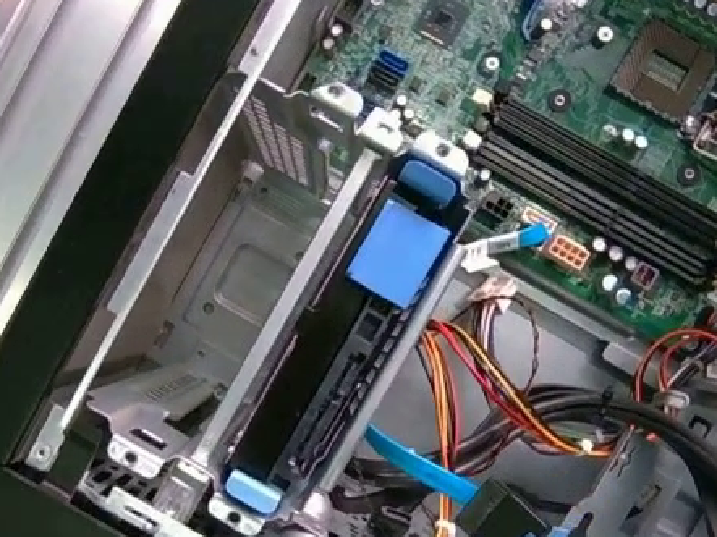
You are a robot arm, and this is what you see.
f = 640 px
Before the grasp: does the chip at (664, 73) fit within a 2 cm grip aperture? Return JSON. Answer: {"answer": false}
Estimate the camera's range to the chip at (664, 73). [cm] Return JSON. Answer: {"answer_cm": 31.6}
